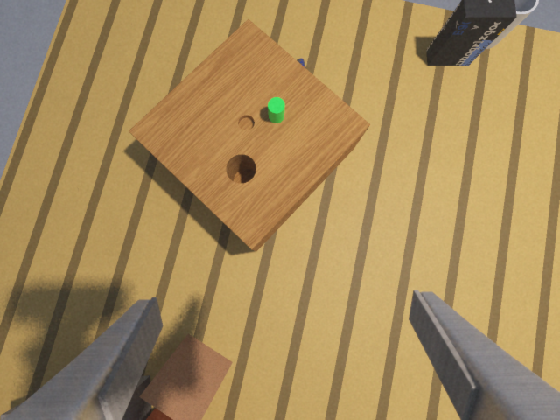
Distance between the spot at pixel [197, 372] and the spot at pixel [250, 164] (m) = 0.22
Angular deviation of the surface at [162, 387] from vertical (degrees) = 36
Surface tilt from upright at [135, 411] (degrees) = 0
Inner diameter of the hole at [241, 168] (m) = 0.03
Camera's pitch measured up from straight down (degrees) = 9
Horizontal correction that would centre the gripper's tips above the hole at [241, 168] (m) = 0.11
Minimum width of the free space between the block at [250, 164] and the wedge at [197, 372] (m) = 0.12
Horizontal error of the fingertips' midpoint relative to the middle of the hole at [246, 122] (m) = 0.15
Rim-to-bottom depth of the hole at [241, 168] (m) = 0.05
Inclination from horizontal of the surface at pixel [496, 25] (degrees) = 90
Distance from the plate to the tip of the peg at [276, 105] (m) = 0.02
